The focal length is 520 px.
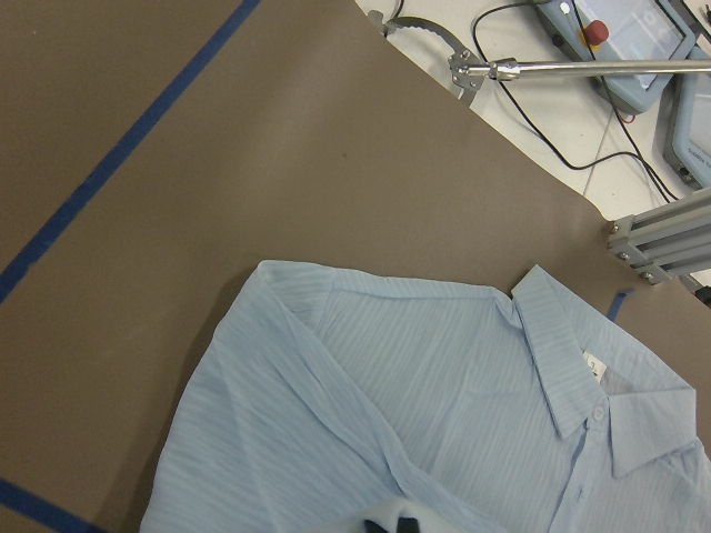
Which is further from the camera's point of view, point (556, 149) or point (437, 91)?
point (556, 149)

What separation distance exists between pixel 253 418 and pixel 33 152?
0.674 feet

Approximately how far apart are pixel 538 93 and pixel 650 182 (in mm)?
205

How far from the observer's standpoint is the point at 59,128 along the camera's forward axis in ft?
1.025

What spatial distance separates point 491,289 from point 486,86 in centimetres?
30.9

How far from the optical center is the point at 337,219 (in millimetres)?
375

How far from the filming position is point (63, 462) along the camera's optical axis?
27.4 centimetres

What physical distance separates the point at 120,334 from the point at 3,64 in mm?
177

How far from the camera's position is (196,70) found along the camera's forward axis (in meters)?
0.357

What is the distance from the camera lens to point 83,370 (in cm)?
28.9

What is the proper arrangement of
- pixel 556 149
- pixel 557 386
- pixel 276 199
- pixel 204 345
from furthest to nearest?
pixel 556 149, pixel 557 386, pixel 276 199, pixel 204 345

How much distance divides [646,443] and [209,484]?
362mm

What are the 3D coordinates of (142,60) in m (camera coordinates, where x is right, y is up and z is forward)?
(-0.142, 0.139, 0.343)

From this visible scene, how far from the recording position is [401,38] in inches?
22.34

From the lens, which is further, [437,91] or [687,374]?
[687,374]

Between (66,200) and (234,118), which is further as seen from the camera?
(234,118)

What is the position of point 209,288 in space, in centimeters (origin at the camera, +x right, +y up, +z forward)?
(-9.3, -1.2, 32.7)

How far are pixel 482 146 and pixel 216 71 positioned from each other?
0.746 feet

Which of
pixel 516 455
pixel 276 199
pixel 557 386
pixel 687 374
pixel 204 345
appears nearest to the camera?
pixel 204 345

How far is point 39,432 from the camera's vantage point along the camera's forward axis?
10.76 inches

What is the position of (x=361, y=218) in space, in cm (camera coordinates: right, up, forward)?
(0.4, 3.8, 38.4)

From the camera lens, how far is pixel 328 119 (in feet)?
1.285

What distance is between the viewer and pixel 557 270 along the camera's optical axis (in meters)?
0.451
